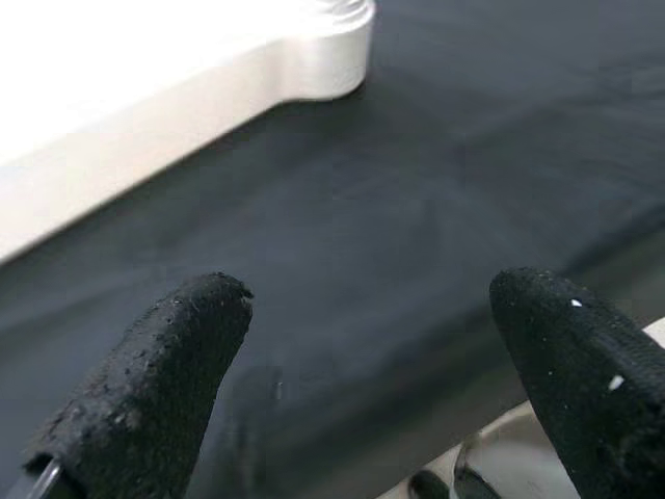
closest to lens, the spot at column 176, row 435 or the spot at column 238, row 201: the spot at column 176, row 435
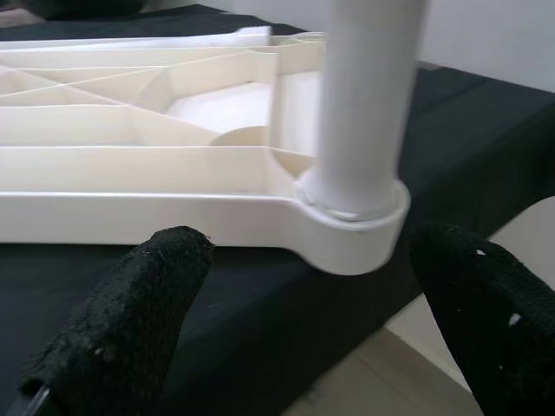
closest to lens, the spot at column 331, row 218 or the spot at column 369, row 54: the spot at column 369, row 54
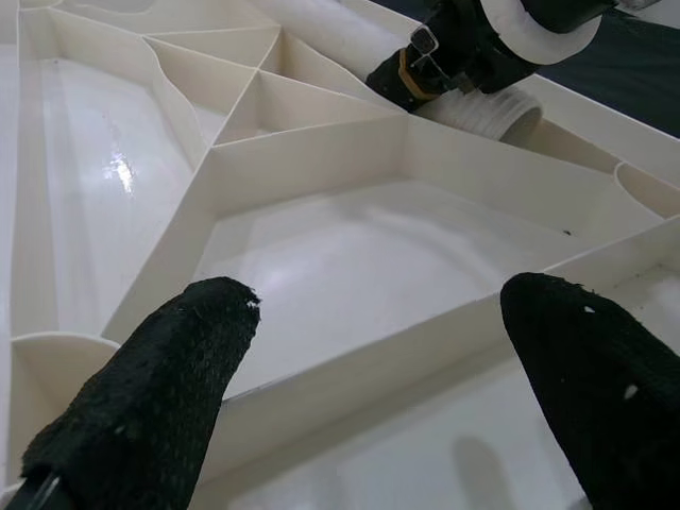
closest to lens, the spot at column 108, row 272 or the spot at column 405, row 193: the spot at column 108, row 272
